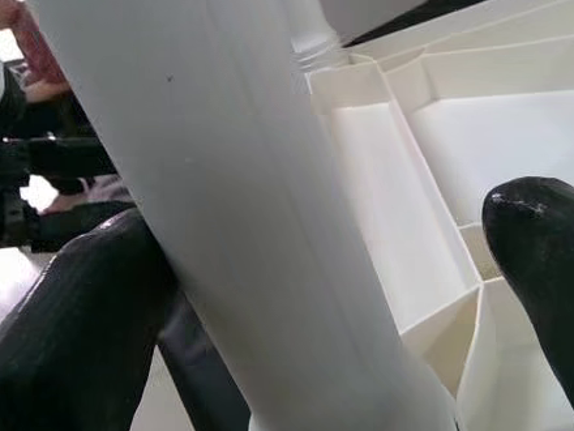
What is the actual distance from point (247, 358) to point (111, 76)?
0.176 ft

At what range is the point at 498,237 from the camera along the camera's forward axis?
95 mm

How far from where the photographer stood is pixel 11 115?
0.284 meters

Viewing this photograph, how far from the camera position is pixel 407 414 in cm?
10.4

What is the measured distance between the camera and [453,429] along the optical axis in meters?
0.113

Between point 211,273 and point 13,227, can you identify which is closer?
point 211,273

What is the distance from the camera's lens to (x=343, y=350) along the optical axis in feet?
0.304

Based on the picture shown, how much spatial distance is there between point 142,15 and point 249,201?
2.9 centimetres

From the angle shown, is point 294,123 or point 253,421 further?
point 253,421

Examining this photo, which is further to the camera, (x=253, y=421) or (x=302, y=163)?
(x=253, y=421)

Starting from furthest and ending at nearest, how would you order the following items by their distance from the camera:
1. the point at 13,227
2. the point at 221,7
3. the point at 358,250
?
1. the point at 13,227
2. the point at 358,250
3. the point at 221,7

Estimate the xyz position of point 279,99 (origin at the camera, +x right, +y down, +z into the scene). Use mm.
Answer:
(-1, -16, 73)

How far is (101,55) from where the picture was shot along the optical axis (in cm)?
6.9

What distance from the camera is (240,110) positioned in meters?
0.071

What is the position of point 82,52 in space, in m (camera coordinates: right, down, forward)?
(-0.028, -0.022, 0.070)

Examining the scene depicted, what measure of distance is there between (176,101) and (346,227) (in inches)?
1.38

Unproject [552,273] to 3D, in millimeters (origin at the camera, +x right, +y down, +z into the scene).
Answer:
(40, 9, 80)

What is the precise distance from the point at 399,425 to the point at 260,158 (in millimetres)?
61

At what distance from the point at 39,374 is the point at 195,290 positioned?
3.2 centimetres

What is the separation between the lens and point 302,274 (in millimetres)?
84

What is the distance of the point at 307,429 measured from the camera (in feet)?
0.331

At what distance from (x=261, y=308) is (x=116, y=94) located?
0.133 ft

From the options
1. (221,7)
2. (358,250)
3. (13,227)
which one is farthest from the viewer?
(13,227)
